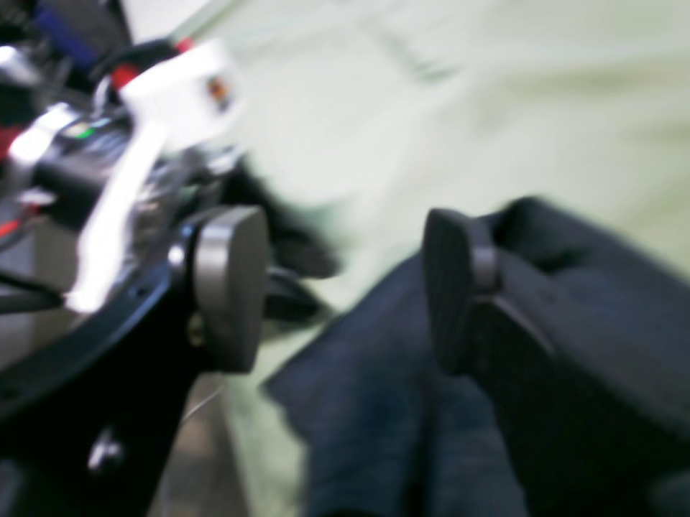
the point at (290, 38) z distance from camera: 0.362 m
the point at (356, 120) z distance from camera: 0.299 m
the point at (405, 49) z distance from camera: 0.308 m
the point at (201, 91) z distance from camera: 0.163 m
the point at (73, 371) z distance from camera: 0.057 m
